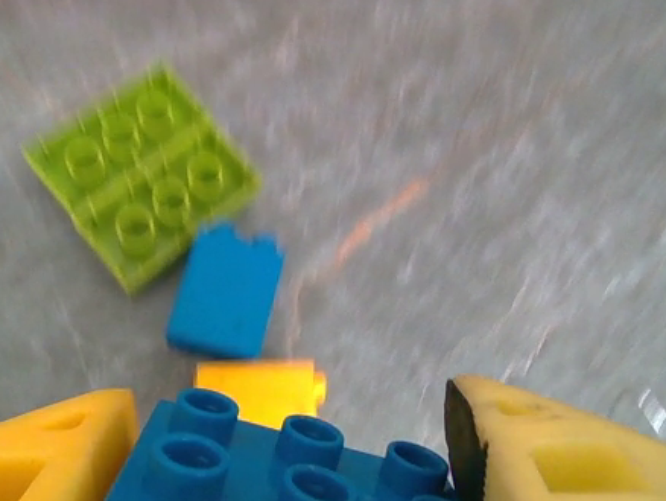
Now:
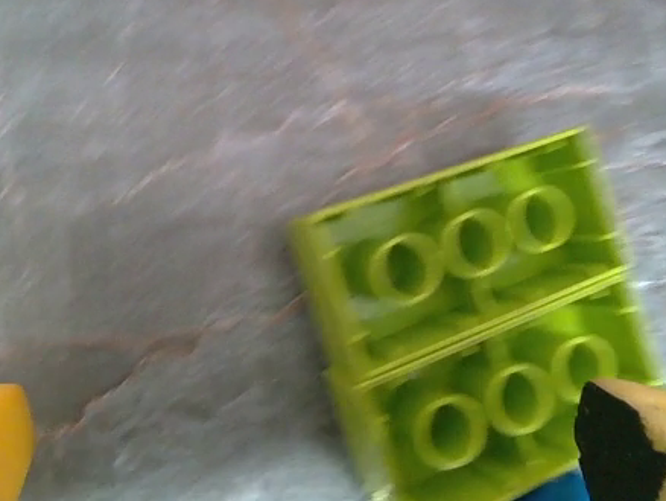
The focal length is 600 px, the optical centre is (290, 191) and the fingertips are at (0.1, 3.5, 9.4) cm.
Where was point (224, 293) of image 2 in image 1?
[14, 218]
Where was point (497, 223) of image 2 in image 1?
[131, 120]
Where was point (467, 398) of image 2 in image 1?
[141, 210]
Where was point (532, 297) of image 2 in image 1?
[163, 149]
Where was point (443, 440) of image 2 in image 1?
[137, 235]
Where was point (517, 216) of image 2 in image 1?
[144, 115]
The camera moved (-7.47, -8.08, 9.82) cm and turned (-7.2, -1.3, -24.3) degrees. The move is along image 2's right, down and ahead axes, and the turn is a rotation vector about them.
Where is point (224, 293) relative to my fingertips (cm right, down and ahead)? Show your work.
Match in image 1: (14, 218)
Lens distortion: small
Corrected for the turn = (14, 218) rotated by (7.2, 1.3, 24.3) degrees = (55, 31)
Shift in y = 31 - 293 = -262 px
Pixels from centre = 31 - 191 = -160 px
Depth = (focal length · move down - pixels from centre · move ahead) / shift = (600 · (-8.08) - (-160) · 9.82) / (-262) = (-4848 - (-1571.2)) / (-262) = -3276.8 / (-262) = 12.5 cm
Right of the camera = (x - centre x) · depth / focal length = (224 - 290) · 12.5 / 600 = -1.4 cm
Down from the camera = (y - centre y) · depth / focal length = (293 - 191) · 12.5 / 600 = 2.1 cm
Offset = (right, down, depth) - fingertips = (-1.4, 2.1, 12.5) - (0.1, 3.5, 9.4) = (-1.5, -1.4, 3.1) cm
Between the fingers? no
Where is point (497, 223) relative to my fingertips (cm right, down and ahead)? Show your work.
Match in image 1: (131, 120)
Lens distortion: small
Corrected for the turn = (131, 120) rotated by (7.2, 1.3, 24.3) degrees = (201, -14)
Shift in x = 201 - 497 = -296 px
Pixels from centre = 201 - 290 = -89 px
Depth = (focal length · move right - pixels from centre · move ahead) / shift = (600 · (-7.47) - (-89) · 9.82) / (-296) = (-4482 - (-873.98)) / (-296) = -3608.02 / (-296) = 12.2 cm
Right of the camera = (x - centre x) · depth / focal length = (497 - 290) · 12.2 / 600 = 4.2 cm
Down from the camera = (y - centre y) · depth / focal length = (223 - 191) · 12.2 / 600 = 0.7 cm
Offset = (right, down, depth) - fingertips = (4.2, 0.7, 12.2) - (0.1, 3.5, 9.4) = (4.1, -2.8, 2.8) cm
Between the fingers? no
